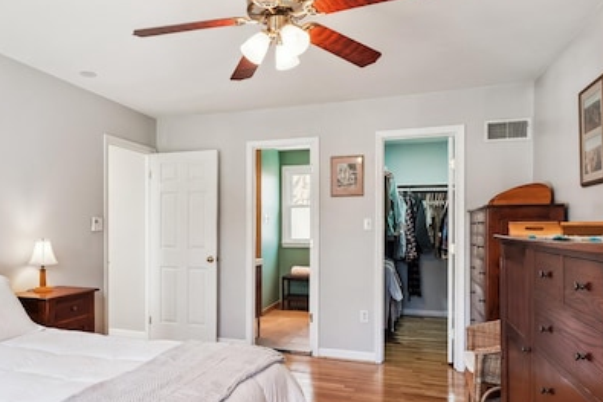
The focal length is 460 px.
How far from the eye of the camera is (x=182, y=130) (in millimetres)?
5019

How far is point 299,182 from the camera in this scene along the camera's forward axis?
739 cm

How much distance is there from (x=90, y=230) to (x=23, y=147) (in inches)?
39.0

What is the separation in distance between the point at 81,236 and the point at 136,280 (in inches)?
49.8

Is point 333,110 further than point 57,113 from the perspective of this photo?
Yes

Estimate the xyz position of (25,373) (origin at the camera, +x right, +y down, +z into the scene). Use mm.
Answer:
(-1178, 736, 1751)

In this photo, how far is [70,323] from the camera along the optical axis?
3.10m

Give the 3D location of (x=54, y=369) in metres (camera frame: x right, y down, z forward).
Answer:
(-1.09, 0.74, 1.83)

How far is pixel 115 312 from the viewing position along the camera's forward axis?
4911 millimetres

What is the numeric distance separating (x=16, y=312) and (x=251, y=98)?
2.82 m

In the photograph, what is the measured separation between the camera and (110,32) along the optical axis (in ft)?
9.27

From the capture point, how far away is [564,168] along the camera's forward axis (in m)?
3.52

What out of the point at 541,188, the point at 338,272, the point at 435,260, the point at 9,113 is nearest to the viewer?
the point at 9,113

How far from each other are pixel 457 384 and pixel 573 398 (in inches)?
107

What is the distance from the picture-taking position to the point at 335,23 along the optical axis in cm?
288

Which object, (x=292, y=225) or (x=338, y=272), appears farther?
(x=292, y=225)

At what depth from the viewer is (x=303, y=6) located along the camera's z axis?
2.08 meters

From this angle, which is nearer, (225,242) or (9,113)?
(9,113)

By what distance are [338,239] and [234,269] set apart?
114 cm

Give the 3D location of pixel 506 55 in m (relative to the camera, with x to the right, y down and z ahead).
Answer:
(1.42, -1.02, 3.62)

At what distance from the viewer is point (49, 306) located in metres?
2.89

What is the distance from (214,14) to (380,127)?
7.54 ft

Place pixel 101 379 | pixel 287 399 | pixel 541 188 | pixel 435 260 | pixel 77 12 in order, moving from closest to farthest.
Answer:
pixel 101 379 → pixel 287 399 → pixel 77 12 → pixel 541 188 → pixel 435 260
